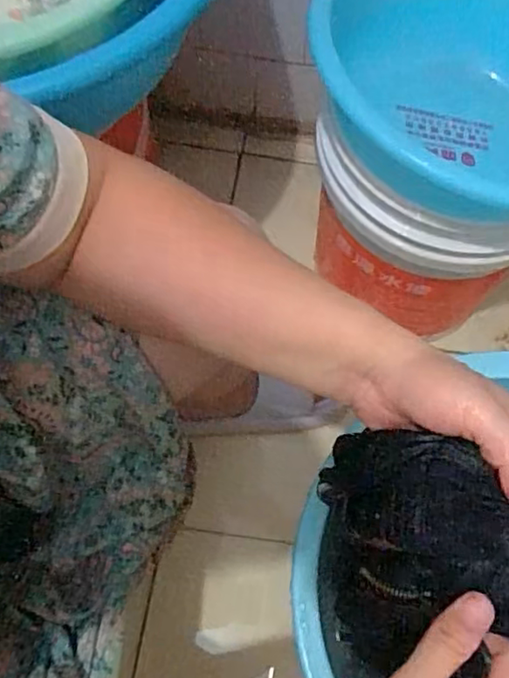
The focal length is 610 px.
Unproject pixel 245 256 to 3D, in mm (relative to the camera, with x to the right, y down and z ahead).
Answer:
(-4, -47, 347)

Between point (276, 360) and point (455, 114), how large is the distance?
0.45 m

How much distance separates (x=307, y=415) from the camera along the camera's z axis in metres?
0.82

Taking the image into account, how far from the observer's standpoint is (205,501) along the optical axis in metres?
0.82

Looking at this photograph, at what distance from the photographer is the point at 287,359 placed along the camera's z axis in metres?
0.34

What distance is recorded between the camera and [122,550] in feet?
1.55

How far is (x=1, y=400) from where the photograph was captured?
0.42 metres

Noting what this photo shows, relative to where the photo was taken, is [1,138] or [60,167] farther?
[60,167]

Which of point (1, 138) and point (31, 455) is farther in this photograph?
point (31, 455)

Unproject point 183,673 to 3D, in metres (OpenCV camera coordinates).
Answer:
(-0.083, 0.406, 0.755)

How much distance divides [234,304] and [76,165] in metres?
0.11

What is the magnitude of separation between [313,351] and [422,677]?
0.17 metres

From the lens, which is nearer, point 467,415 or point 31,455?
point 467,415

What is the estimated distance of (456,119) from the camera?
652 millimetres

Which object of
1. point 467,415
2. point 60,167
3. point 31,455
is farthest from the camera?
point 31,455

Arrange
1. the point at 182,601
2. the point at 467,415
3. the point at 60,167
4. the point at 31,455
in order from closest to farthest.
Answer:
1. the point at 467,415
2. the point at 60,167
3. the point at 31,455
4. the point at 182,601

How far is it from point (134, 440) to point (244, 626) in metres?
0.41

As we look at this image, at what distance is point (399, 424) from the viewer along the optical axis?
322mm

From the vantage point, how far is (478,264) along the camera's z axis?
599mm

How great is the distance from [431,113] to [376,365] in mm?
441

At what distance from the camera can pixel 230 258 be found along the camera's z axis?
0.35 meters

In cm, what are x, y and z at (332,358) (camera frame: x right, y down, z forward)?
(4.3, 1.0, 32.8)

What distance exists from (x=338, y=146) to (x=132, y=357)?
12.37 inches
